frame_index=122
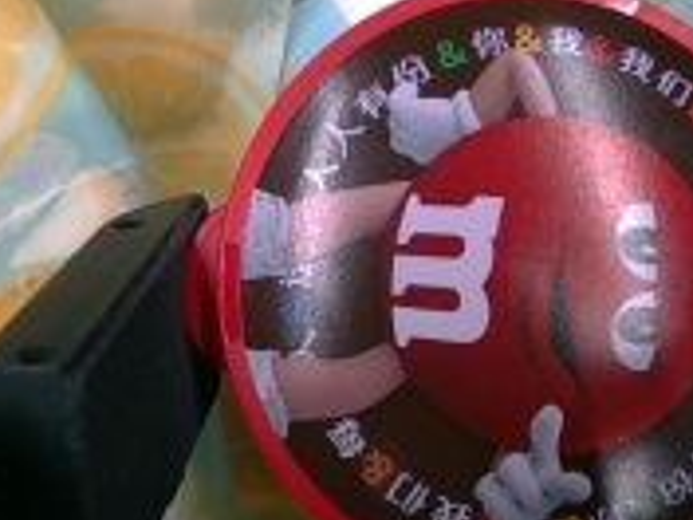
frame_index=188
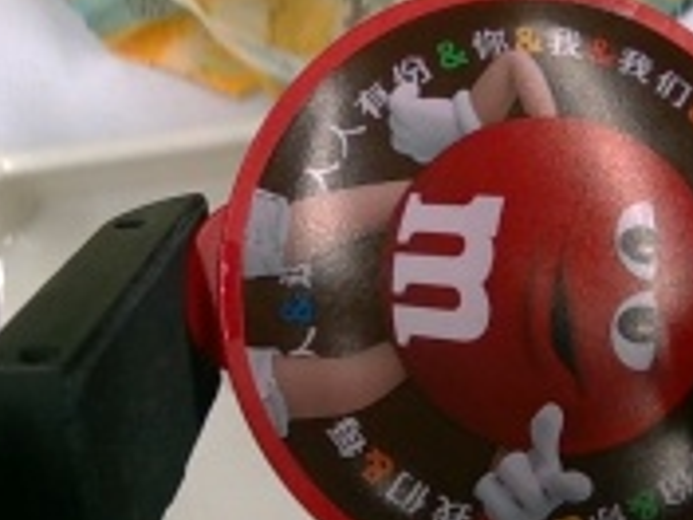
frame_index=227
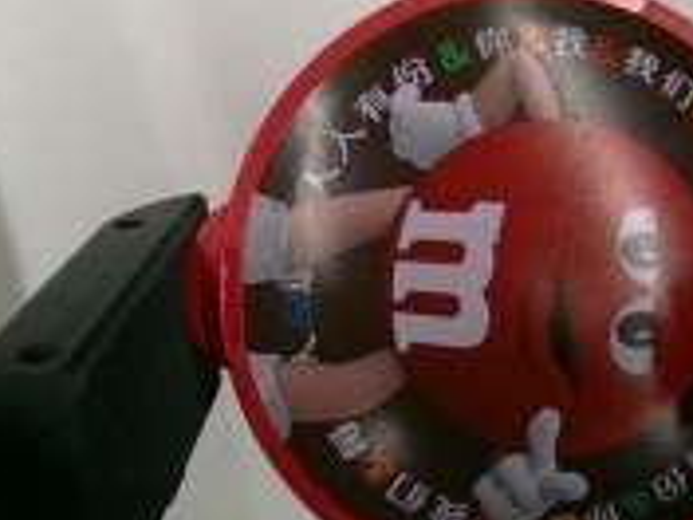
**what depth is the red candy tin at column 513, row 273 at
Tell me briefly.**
8.3 cm or so.

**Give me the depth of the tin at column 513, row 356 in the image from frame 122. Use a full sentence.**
The camera is 8.4 cm from the tin at column 513, row 356 in the image from frame 122.

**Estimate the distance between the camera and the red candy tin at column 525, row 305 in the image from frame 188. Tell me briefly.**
About 8.3 cm from the camera.

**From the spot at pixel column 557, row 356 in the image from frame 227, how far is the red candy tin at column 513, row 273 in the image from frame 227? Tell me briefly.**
Around 0.9 cm, point to point.

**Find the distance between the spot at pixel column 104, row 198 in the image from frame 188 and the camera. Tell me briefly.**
Around 22.1 cm.

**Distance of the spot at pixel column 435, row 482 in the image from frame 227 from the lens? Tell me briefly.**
It's roughly 8.6 cm from the lens.

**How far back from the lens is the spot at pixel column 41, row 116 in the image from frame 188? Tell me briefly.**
Maybe 22.1 cm.

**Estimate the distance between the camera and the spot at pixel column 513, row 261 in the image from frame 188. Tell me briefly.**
Estimated at 8.3 cm.

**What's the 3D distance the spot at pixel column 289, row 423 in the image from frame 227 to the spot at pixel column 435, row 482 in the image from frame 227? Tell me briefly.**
Straight line: 1.5 cm.

